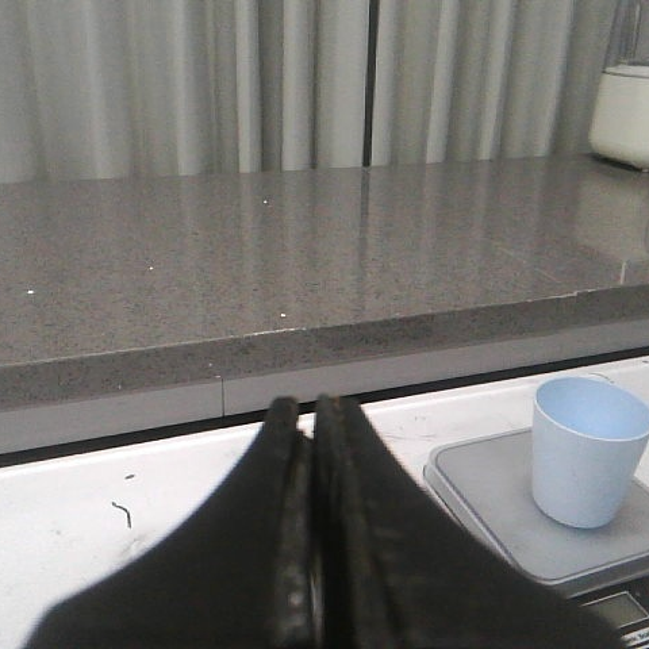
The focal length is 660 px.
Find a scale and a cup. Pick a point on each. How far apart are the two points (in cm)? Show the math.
Scale: pixel (634, 568), depth: about 43.9 cm
Cup: pixel (590, 415), depth: about 47.1 cm
Difference across the image: about 9.6 cm
Depth difference = 47.1 - 43.9 = 3.2 cm
Total distance = sqrt(difference across the image^2 + depth difference^2) = sqrt(9.6^2 + 3.2^2) = 10.1 cm
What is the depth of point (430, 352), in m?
0.671
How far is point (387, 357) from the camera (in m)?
0.655
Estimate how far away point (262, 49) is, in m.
1.156
